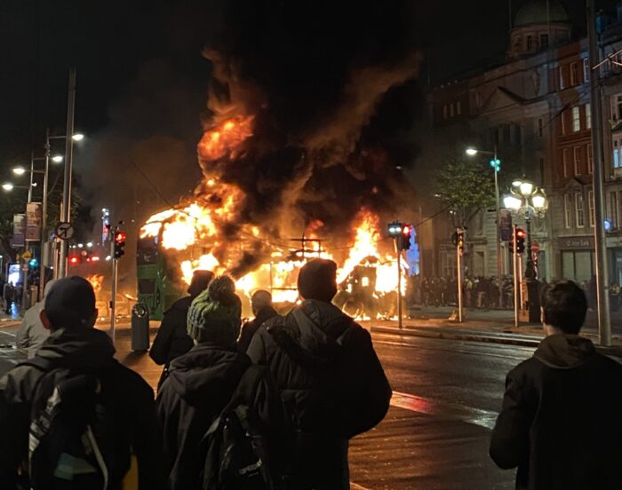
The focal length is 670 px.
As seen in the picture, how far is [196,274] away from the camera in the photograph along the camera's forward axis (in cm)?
602

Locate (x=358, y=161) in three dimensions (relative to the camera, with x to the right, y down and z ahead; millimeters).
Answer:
(2326, -4109, 32719)

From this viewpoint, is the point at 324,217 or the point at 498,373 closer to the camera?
the point at 498,373

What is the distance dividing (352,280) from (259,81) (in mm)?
10925

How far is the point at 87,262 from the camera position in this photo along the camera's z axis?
1650 inches

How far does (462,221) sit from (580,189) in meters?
7.92

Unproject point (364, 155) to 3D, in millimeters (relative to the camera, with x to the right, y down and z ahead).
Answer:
(2659, -4416, 33062)

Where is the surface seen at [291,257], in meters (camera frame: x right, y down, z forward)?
(-0.90, 0.58, 30.05)

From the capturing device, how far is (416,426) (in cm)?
827

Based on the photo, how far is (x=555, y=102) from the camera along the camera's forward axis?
145 ft

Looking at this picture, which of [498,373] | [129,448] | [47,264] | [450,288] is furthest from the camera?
[450,288]

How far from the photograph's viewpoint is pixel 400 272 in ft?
78.7

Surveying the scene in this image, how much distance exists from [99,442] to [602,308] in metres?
16.4

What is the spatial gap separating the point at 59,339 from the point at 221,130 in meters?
31.7

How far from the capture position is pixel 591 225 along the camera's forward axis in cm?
4059

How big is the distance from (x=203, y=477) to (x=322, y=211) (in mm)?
29388

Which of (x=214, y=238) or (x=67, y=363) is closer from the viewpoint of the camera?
(x=67, y=363)

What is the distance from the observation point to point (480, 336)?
20.7 meters

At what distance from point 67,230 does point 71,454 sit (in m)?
19.6

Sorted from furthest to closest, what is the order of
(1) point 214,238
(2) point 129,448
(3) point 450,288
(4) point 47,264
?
(3) point 450,288 → (1) point 214,238 → (4) point 47,264 → (2) point 129,448

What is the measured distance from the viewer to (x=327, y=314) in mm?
3504

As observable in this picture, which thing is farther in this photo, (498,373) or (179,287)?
(179,287)

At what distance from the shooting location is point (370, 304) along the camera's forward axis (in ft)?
96.1
